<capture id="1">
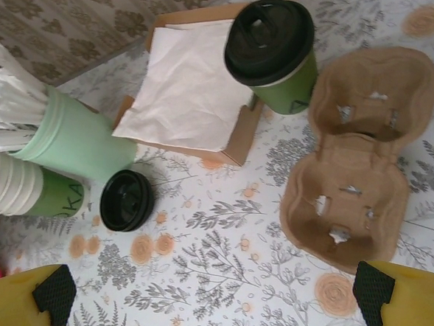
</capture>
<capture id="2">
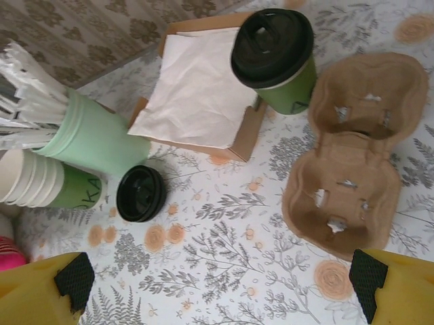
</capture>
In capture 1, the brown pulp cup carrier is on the right.
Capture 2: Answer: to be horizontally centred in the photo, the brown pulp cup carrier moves left.
